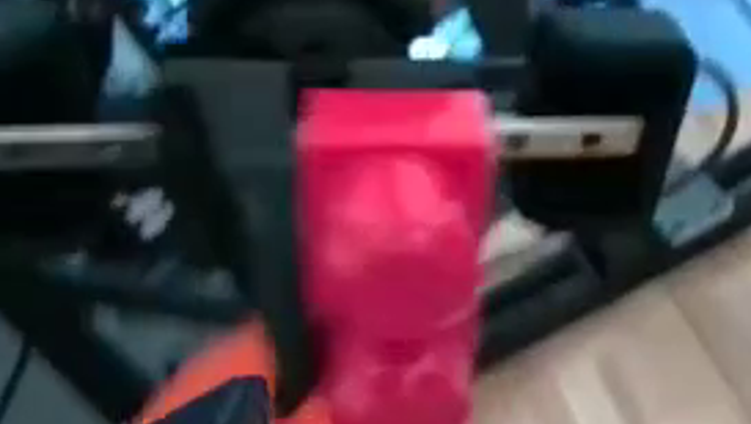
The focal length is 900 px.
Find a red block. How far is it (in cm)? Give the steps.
Pixel: (394, 147)
Opposite edges: (303, 278), (480, 278)
Apparent span = 480 - 303 = 177 px
Actual span: about 3.0 cm
Depth = focal length * actual span / apparent span = 900 * 3.0 / 177 = 15.3 cm
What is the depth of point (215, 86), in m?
0.193
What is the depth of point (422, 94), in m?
0.165
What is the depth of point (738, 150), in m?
0.703
